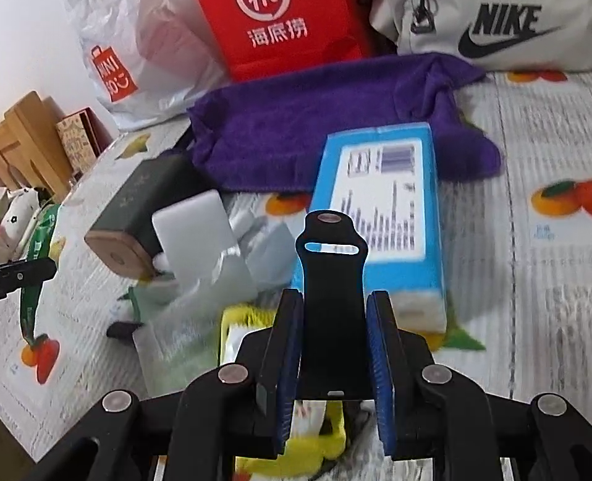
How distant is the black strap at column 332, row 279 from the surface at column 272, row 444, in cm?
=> 6.0 centimeters.
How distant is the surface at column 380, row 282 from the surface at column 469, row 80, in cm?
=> 33.7 centimeters.
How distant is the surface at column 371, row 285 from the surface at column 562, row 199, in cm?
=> 19.0 centimeters.
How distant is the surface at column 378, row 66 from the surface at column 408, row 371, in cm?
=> 45.9 centimeters.
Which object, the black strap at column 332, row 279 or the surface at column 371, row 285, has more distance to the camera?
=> The surface at column 371, row 285.
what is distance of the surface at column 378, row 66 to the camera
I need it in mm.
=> 453 millimeters.
